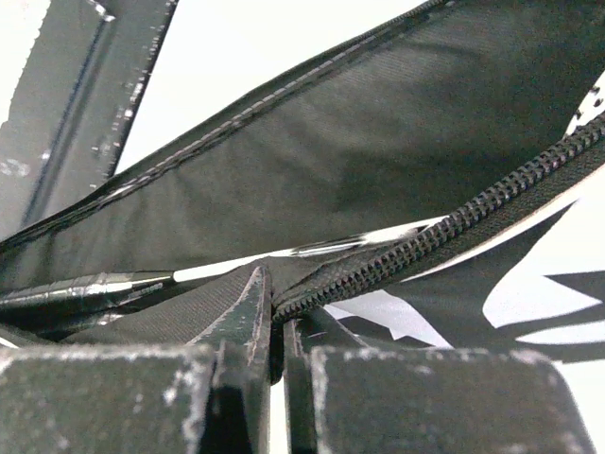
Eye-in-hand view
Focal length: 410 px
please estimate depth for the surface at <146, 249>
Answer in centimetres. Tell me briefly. The estimated depth of the surface at <146, 249> from the camera is 29.9 cm.
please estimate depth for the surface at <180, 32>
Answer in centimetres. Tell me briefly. The estimated depth of the surface at <180, 32> from the camera is 39.9 cm.
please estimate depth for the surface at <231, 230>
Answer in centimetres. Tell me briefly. The estimated depth of the surface at <231, 230> from the camera is 28.8 cm.
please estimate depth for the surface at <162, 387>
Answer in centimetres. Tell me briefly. The estimated depth of the surface at <162, 387> from the camera is 3.1 cm.
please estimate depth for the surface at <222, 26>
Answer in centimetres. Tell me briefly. The estimated depth of the surface at <222, 26> from the camera is 40.1 cm.
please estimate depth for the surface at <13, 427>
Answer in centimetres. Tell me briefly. The estimated depth of the surface at <13, 427> from the camera is 2.8 cm.
